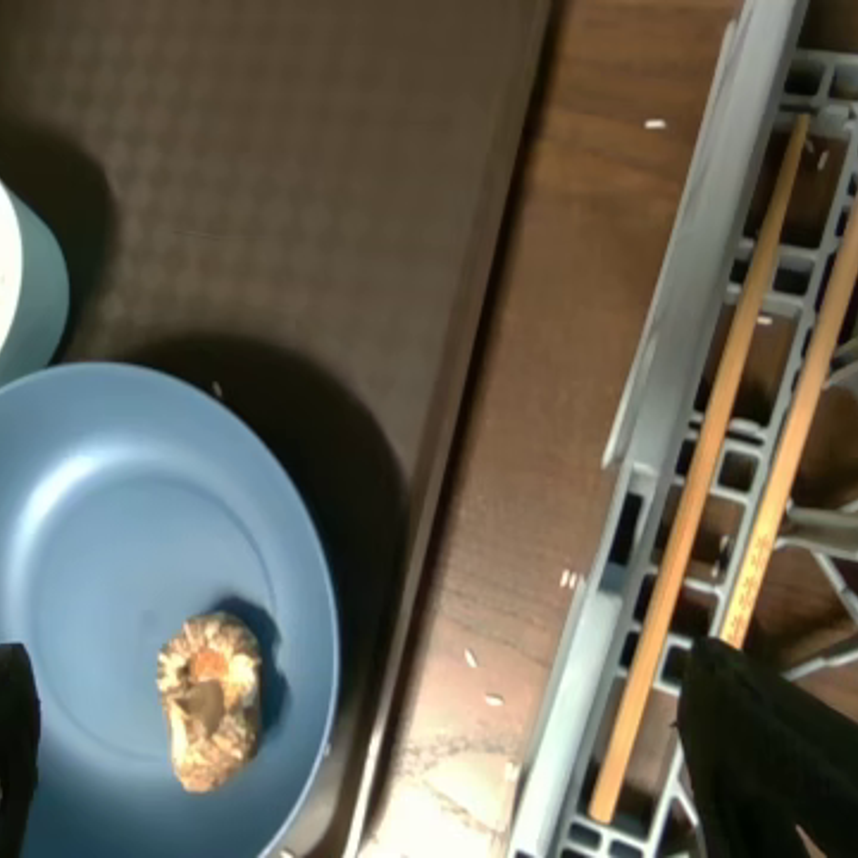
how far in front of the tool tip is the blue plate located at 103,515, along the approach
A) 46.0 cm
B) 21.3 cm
B
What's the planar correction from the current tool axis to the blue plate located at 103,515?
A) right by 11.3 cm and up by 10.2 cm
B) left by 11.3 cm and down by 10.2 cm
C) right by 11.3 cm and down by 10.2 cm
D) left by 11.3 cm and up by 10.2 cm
B
